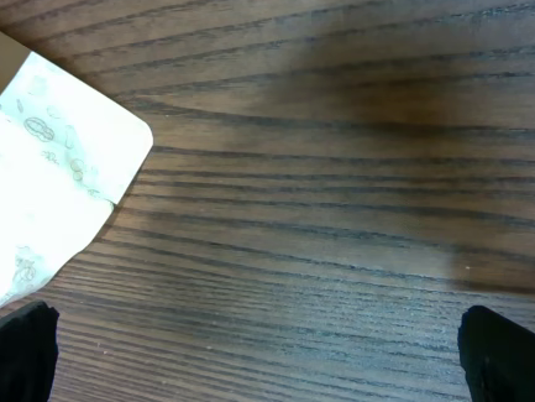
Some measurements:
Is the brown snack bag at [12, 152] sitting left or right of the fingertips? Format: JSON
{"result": "left"}
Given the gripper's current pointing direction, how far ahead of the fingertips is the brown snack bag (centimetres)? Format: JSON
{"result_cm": 5.6}
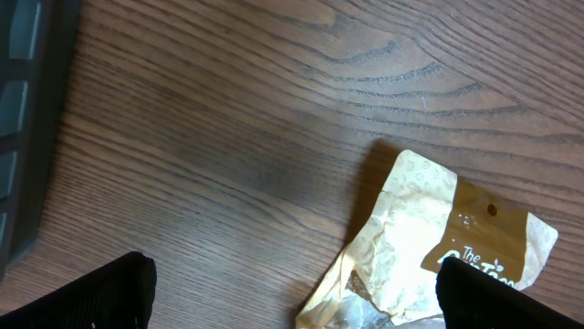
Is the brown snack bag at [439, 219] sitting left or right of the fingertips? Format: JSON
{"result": "right"}
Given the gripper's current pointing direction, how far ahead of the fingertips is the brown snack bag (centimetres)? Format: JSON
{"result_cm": 7.0}
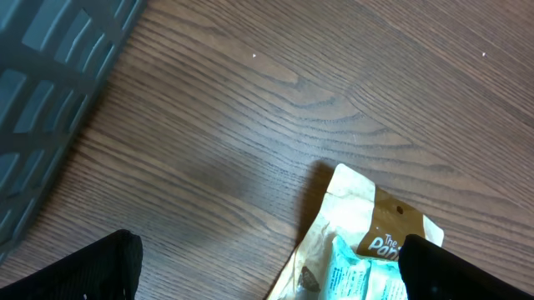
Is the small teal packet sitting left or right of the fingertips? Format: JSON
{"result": "right"}
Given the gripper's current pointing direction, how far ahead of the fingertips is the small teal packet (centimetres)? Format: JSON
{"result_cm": 7.6}
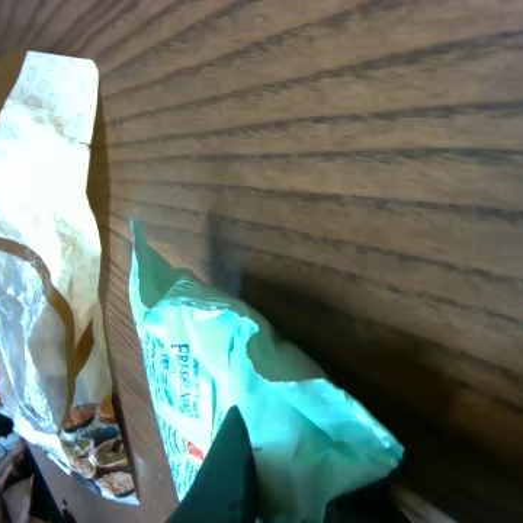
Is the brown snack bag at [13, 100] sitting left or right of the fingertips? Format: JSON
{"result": "left"}
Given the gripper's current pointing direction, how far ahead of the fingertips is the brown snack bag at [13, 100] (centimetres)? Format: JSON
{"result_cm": 10.7}
